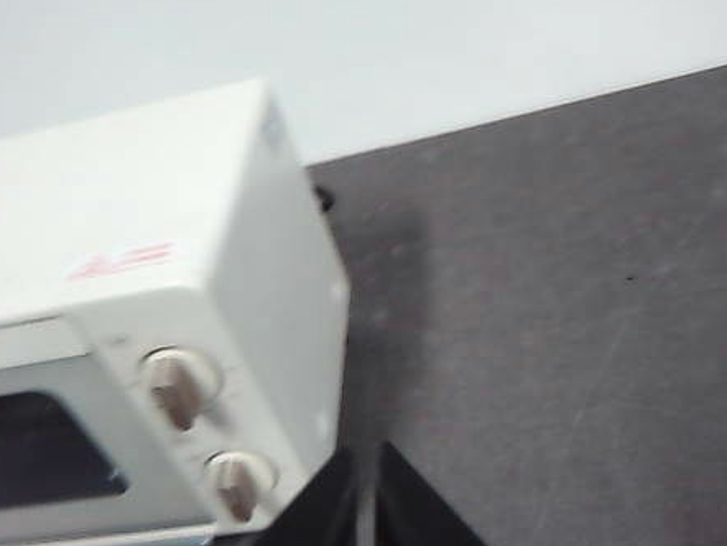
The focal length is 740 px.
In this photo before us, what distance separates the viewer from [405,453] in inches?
18.24

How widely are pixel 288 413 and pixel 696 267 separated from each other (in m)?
0.322

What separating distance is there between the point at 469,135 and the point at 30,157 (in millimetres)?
441

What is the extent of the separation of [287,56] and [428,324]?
0.337 meters

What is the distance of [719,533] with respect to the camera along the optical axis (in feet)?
1.221

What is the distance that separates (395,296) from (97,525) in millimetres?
272

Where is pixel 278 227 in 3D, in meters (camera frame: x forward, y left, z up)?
(0.407, 0.047, 0.025)

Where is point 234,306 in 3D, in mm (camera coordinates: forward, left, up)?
(324, 57, -15)

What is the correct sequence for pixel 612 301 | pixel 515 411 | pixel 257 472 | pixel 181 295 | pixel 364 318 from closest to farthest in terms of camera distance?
pixel 181 295, pixel 257 472, pixel 515 411, pixel 612 301, pixel 364 318

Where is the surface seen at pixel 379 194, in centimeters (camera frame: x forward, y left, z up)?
(71.4, -1.5, 7.5)

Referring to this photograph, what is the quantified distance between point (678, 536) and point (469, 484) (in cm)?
11.3

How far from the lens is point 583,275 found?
21.54 inches

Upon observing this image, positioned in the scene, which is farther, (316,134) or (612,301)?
(316,134)

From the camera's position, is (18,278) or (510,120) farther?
(510,120)

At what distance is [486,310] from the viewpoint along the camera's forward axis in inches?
21.50

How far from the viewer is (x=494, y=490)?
1.394ft

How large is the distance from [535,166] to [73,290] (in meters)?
0.469

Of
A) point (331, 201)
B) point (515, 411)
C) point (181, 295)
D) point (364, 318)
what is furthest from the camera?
point (331, 201)

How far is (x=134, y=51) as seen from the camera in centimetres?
73.9

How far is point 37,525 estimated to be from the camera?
426 millimetres

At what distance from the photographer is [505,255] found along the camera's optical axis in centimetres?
59.0

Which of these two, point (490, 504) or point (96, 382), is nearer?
point (96, 382)

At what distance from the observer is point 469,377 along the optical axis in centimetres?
49.8
